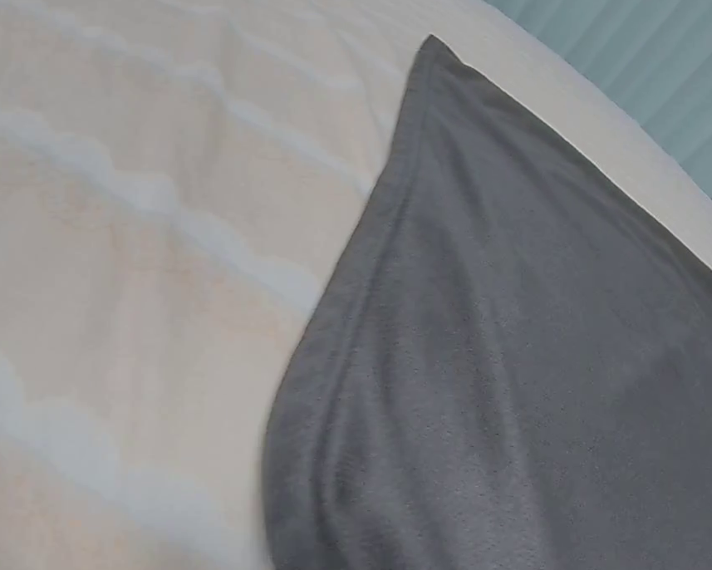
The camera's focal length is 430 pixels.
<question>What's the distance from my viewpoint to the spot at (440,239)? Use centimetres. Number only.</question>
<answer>18.4</answer>
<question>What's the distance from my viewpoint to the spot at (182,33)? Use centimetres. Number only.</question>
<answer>21.2</answer>
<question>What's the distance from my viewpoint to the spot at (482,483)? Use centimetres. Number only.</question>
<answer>12.1</answer>
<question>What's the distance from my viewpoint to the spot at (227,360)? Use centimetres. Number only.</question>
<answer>11.1</answer>
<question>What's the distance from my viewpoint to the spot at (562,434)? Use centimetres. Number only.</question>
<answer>15.3</answer>
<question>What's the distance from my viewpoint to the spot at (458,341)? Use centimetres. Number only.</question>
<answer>15.3</answer>
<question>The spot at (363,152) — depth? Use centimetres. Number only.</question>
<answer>21.0</answer>
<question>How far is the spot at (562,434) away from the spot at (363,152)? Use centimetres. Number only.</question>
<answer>15.4</answer>
